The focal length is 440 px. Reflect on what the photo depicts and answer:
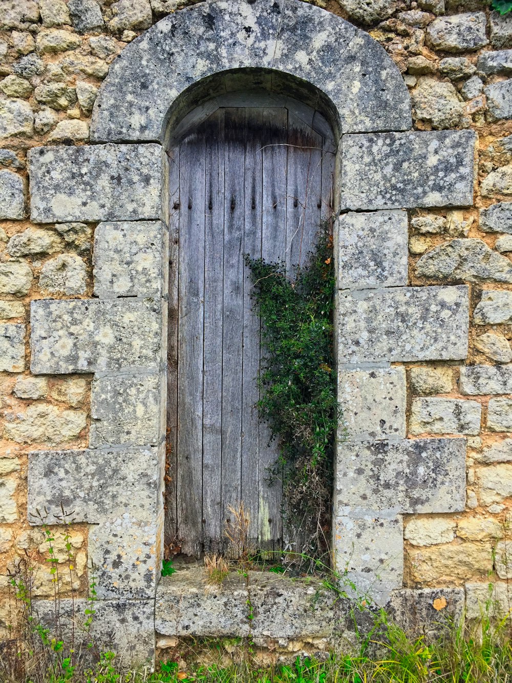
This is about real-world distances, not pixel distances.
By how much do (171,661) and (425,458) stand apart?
171 cm

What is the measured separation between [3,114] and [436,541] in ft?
10.5

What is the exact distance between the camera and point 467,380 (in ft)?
7.61

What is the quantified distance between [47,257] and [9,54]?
109 centimetres

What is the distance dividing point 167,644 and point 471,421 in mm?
1973

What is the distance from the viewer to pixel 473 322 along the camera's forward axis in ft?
7.68

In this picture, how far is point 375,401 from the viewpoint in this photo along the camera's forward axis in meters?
2.32

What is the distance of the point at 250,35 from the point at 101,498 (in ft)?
8.35

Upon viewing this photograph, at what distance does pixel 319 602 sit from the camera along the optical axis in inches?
90.8

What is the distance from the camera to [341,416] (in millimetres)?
2330

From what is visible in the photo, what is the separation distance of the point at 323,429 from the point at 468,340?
886mm

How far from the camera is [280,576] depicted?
2488 millimetres

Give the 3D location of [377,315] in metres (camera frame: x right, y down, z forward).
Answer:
(0.64, -0.14, 2.32)

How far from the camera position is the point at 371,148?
233 centimetres

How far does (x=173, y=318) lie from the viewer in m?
2.71

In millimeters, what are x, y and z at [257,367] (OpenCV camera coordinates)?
(11, 158, 2695)

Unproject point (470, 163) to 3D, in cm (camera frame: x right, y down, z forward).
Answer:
(111, -93, 231)

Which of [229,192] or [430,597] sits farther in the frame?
[229,192]

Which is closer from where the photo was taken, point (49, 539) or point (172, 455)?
point (49, 539)

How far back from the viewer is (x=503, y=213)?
7.62ft

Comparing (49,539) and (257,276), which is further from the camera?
(257,276)
